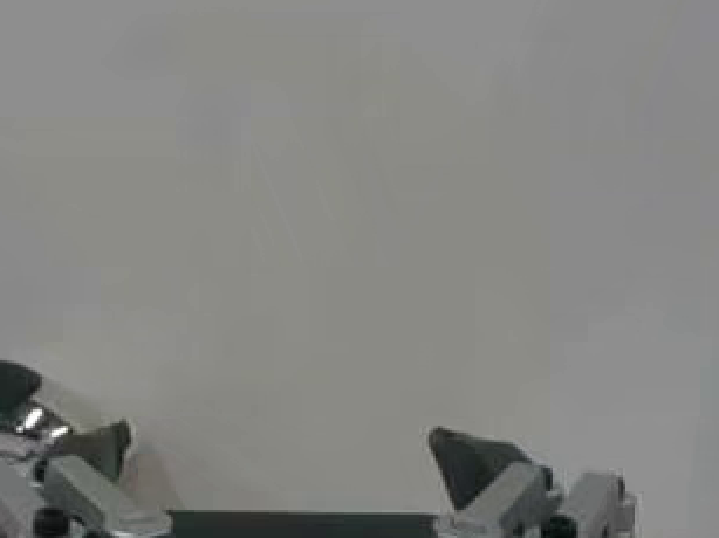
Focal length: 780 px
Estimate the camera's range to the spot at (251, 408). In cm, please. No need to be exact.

Around 71 cm

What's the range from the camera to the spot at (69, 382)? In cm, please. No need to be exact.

Around 72 cm

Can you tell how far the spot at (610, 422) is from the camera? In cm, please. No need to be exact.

Around 69 cm

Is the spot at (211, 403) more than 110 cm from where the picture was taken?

No

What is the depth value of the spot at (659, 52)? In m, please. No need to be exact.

Around 0.67 m

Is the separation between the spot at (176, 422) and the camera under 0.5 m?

No

